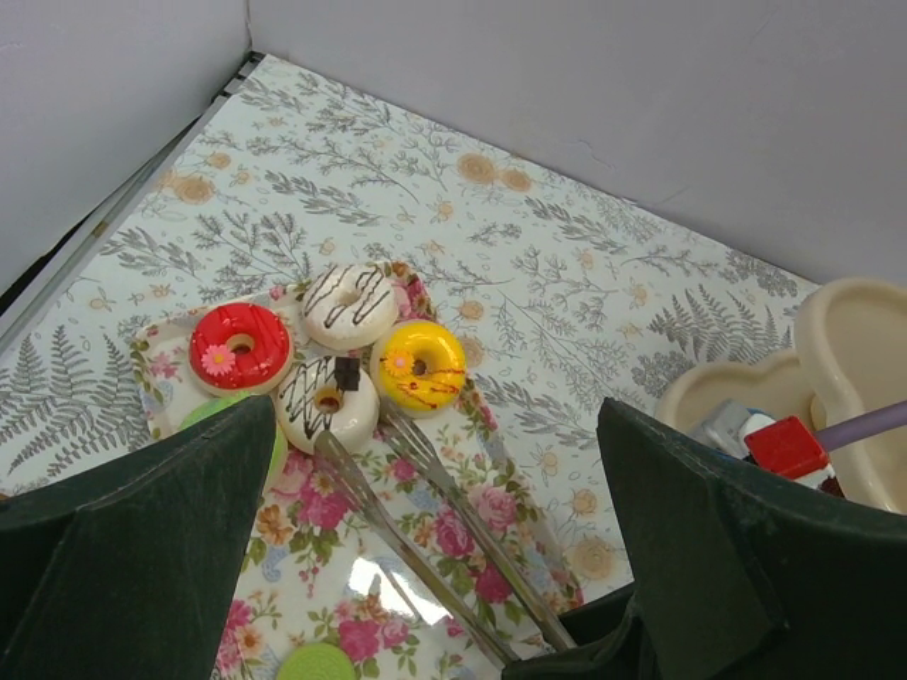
Operator: Suppose a pointer is wrongly resting on the red donut located at [241, 346] instead of the yellow donut located at [420, 360]. To fix it, should it slide left or right in the picture?
Robot: Right.
Operator: Would a person facing the camera need to reach to their left to get the red donut located at [241, 346]?
Robot: No.
